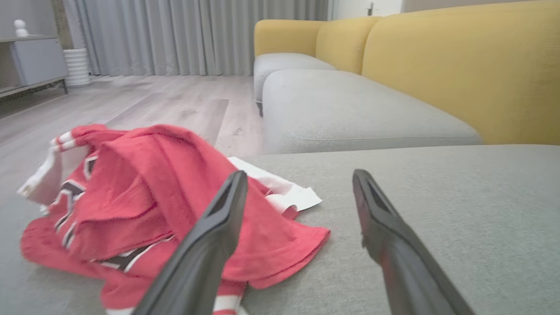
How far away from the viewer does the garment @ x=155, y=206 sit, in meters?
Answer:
approximately 0.19 m
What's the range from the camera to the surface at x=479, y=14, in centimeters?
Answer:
approximately 77 cm
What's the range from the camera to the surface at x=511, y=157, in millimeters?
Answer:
approximately 433 mm
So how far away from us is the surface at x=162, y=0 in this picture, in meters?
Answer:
approximately 3.18 m
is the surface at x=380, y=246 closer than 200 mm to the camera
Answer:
yes
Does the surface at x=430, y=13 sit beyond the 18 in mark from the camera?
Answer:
yes
